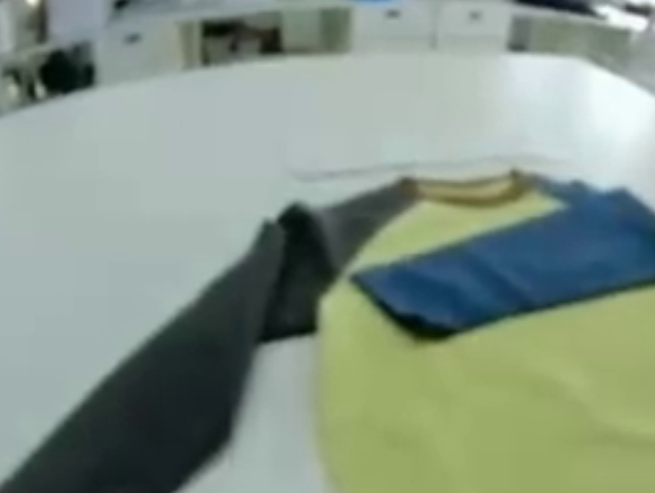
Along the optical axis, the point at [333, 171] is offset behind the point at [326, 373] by 24.3 centimetres.
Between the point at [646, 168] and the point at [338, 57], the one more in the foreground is the point at [646, 168].
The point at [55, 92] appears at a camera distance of 254.2 centimetres.
